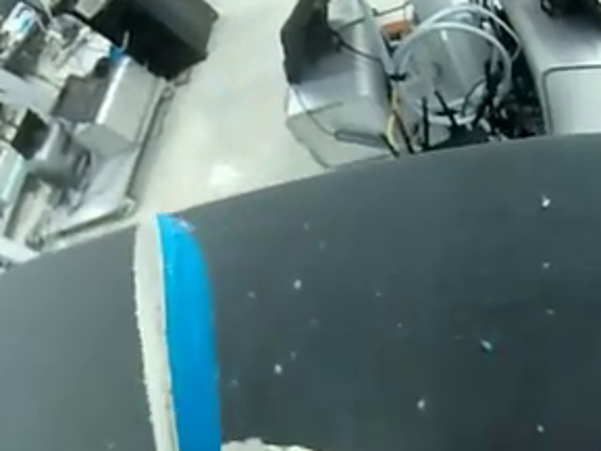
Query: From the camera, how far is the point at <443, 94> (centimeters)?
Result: Approximately 97.8 cm
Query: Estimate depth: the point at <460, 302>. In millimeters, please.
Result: Approximately 173 mm
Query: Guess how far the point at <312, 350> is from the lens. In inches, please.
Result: Approximately 7.7 in
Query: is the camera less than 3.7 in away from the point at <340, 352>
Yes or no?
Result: No
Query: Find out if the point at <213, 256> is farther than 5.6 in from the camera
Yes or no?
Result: Yes
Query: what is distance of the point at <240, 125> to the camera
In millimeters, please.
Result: Approximately 1596 mm
